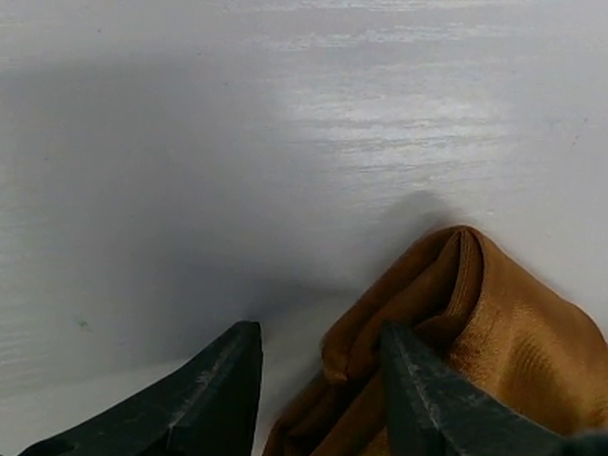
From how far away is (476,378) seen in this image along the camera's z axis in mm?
140

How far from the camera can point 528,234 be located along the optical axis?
158 mm

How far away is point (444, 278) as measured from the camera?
0.141 m

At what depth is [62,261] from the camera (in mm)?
124

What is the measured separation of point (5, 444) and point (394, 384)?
3.69 inches

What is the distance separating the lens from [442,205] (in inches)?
5.70

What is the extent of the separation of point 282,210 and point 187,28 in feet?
0.138

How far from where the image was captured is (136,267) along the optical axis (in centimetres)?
13.0

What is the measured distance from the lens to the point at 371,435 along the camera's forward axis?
144mm

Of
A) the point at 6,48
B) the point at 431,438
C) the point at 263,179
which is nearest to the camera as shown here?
the point at 431,438

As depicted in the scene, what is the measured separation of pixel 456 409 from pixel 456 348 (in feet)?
0.168

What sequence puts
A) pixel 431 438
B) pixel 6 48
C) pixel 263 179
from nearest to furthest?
pixel 431 438 → pixel 6 48 → pixel 263 179

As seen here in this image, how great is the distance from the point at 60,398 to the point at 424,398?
3.58 inches

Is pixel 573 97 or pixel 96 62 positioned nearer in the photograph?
pixel 96 62

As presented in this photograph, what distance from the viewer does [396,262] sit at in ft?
0.486

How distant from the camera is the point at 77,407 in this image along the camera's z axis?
5.65 inches

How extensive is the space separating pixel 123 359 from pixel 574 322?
11.5 cm

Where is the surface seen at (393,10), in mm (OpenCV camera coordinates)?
(18, -42, 118)

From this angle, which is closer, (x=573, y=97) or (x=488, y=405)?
(x=488, y=405)

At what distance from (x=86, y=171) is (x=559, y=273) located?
128mm

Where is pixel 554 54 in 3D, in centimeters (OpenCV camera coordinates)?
(5.6, -3.9, 13.3)

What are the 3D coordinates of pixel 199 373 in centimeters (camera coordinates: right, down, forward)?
(-1.8, 2.5, 10.5)
